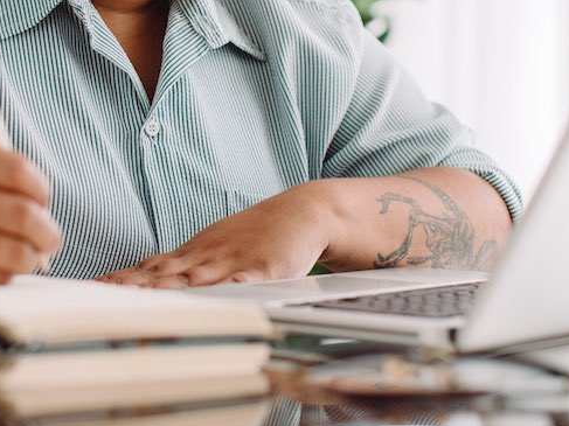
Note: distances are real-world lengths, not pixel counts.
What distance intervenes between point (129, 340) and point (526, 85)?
3119 mm

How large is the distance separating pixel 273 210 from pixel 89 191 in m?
0.24

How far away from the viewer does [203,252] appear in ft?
3.38

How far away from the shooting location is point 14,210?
0.71m

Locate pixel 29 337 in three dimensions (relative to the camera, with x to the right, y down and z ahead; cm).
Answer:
(-10, 5, 55)

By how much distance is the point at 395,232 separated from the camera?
125cm

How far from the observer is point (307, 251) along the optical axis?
3.57 ft

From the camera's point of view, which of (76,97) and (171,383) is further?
(76,97)

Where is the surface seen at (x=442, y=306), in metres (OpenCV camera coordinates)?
(0.09, 0.05, 0.81)

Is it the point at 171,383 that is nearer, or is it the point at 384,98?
the point at 171,383

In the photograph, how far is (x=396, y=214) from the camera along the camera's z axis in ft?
4.13

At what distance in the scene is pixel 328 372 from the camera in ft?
2.12

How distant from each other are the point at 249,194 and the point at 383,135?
186 millimetres

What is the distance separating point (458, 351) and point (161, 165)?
2.23 ft

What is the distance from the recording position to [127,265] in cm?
129

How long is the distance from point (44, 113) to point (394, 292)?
505 mm

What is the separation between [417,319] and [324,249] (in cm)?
43

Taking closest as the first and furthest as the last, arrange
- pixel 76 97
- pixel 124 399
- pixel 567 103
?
pixel 124 399 < pixel 76 97 < pixel 567 103

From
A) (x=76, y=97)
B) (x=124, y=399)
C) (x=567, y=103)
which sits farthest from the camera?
(x=567, y=103)

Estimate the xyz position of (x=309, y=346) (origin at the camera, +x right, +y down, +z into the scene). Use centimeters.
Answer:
(1, 7, 72)

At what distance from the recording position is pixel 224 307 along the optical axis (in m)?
0.61

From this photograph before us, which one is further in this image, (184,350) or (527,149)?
(527,149)

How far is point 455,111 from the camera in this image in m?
3.80
